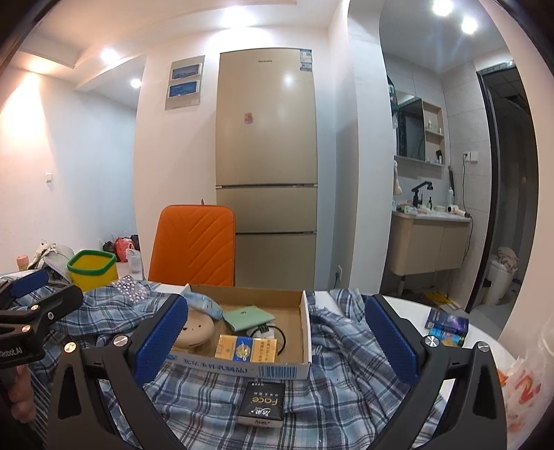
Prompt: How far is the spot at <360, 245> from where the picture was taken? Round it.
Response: 119 cm

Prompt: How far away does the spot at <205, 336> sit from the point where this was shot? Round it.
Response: 27 cm

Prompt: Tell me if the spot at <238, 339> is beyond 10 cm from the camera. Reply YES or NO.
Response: YES

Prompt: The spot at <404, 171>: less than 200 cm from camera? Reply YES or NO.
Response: YES

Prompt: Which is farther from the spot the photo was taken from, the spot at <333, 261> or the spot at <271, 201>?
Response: the spot at <333, 261>

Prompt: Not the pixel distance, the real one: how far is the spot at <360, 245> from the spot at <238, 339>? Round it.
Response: 107 cm

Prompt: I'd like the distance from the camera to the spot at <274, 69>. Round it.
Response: 88 cm

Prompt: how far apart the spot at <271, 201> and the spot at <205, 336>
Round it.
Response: 84 cm

